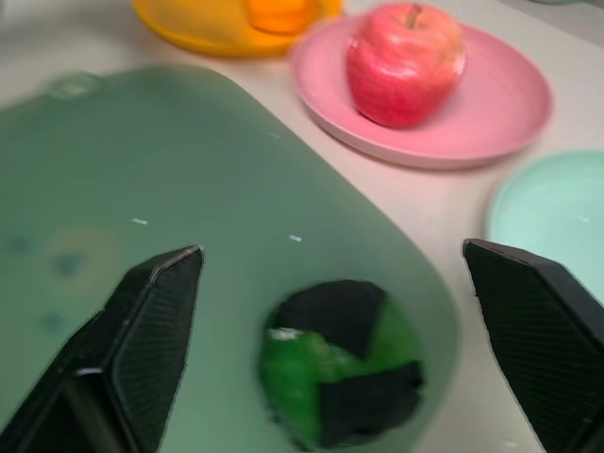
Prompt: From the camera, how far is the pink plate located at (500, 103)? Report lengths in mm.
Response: ~283 mm

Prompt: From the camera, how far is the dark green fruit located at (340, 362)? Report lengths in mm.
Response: ~124 mm

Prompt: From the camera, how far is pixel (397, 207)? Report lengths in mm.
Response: ~227 mm

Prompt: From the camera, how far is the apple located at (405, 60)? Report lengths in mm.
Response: ~226 mm

